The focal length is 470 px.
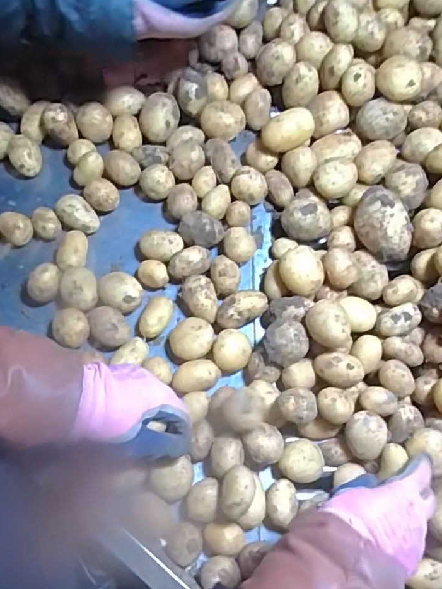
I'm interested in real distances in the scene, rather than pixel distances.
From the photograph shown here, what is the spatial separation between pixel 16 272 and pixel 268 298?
1.076 ft

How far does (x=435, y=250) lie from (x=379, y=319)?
3.88 inches

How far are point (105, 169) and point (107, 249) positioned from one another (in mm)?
102

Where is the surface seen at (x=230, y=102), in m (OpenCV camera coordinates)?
(0.012, -0.248, 0.667)

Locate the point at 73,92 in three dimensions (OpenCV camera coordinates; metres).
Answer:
(-0.214, -0.284, 0.722)

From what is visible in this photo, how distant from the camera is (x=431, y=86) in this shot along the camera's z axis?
62.7cm

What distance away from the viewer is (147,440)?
0.431 meters

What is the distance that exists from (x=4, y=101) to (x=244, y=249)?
14.90 inches

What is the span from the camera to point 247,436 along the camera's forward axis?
1.573ft

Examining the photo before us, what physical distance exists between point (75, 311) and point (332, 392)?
308 millimetres

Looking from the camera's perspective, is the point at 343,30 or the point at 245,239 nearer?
the point at 245,239

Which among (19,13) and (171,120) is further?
(171,120)

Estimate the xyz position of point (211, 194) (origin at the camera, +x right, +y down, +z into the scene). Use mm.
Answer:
(-12, -119, 605)

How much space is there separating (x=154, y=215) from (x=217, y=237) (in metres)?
0.112

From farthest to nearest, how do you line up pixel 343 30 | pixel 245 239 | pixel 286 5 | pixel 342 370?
1. pixel 286 5
2. pixel 343 30
3. pixel 245 239
4. pixel 342 370

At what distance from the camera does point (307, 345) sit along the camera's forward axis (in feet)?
1.666

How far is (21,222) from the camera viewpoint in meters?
0.599

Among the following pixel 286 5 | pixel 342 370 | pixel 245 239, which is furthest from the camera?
pixel 286 5

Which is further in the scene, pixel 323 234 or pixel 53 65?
pixel 53 65

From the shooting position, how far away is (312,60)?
658 mm

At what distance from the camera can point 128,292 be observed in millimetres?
553

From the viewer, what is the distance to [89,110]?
646 mm

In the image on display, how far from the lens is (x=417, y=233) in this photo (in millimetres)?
540
